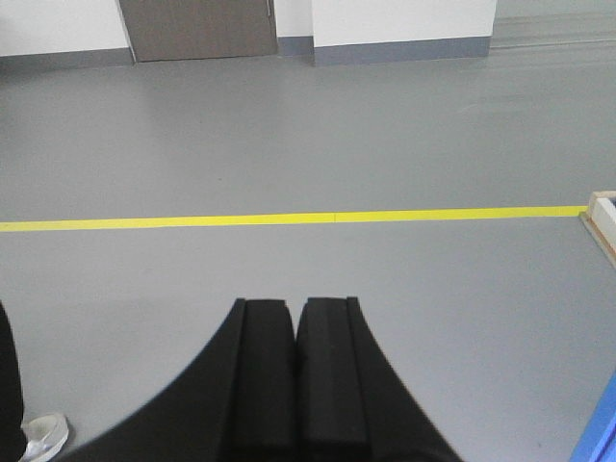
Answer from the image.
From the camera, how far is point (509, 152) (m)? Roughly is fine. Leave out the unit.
1.8
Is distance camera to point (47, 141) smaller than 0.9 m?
No.
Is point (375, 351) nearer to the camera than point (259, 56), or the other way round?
point (375, 351)
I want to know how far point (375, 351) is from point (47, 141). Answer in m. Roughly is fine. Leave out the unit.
2.5
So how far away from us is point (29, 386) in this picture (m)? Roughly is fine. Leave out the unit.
1.2
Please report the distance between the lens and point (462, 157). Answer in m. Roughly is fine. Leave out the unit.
1.8
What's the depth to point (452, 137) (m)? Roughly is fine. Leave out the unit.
1.9
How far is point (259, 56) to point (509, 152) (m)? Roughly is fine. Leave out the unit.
1.7
